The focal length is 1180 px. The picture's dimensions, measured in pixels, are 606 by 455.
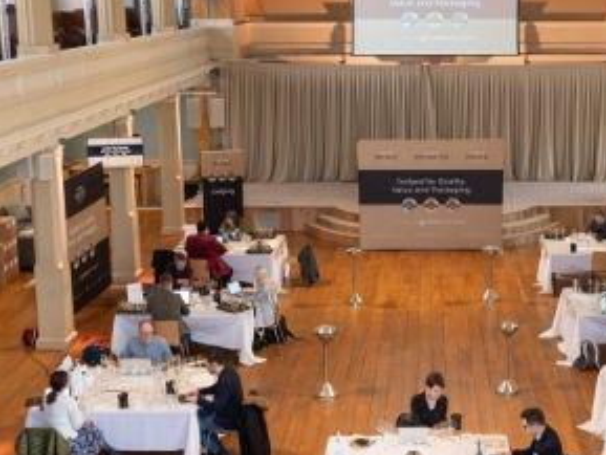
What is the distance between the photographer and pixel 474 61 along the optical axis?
2615 centimetres

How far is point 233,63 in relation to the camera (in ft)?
86.3

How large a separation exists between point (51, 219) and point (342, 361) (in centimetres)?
437

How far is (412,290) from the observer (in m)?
19.7

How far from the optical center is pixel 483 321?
17.7 meters

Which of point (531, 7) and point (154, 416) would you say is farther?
point (531, 7)

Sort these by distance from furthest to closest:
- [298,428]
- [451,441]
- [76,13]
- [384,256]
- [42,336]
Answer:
1. [76,13]
2. [384,256]
3. [42,336]
4. [298,428]
5. [451,441]

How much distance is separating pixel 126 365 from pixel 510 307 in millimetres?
7502

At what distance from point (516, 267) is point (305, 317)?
4.83 m

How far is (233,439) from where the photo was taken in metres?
13.4

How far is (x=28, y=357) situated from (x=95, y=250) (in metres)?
2.62

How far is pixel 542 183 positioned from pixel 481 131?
1830mm

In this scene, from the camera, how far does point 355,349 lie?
16.6 m

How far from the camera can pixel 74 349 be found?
16920 mm

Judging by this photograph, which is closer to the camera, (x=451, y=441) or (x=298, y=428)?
(x=451, y=441)

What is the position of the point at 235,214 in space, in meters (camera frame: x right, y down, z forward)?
(-1.25, -0.24, 22.47)

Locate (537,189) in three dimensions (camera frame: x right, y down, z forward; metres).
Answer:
(5.18, -0.84, 25.65)

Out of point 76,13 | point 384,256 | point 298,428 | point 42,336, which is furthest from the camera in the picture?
point 76,13

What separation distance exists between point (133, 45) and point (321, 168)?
27.8ft

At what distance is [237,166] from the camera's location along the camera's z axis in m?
22.7

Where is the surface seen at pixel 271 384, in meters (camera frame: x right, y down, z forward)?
(-0.40, 2.03, 15.27)

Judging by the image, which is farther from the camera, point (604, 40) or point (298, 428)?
point (604, 40)

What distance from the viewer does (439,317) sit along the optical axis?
59.2 feet
